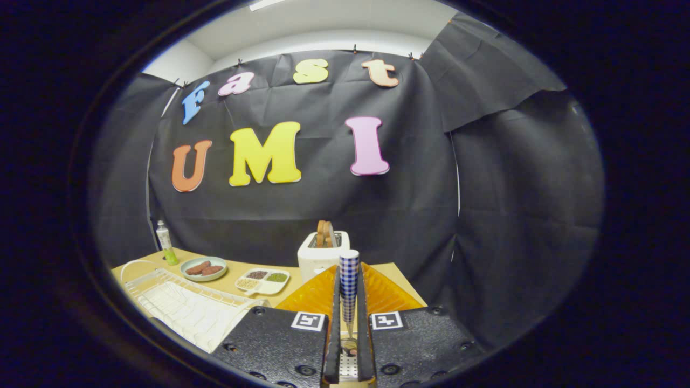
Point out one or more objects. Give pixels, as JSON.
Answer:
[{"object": "orange plate", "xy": [385, 294]}]

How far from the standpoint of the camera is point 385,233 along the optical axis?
72.4 centimetres

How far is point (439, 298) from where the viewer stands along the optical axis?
29.45 inches

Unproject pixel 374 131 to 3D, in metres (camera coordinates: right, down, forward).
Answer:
(0.110, -0.338, 0.707)

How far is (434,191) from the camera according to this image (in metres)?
0.721

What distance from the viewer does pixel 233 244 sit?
0.649m

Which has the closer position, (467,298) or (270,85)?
(467,298)

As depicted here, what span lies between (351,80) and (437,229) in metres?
0.964

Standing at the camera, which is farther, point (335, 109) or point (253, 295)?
point (335, 109)

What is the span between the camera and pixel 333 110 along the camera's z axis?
27.61 inches

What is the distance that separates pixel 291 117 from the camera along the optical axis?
0.680 metres

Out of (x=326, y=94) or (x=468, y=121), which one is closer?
(x=468, y=121)

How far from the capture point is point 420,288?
737mm

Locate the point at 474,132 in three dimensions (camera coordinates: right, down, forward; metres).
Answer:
(0.530, -0.321, 0.541)

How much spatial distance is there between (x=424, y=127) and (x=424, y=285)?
0.921 m

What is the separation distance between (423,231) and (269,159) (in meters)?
0.774

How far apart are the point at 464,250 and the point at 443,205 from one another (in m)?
0.275

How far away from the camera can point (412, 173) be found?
0.732m
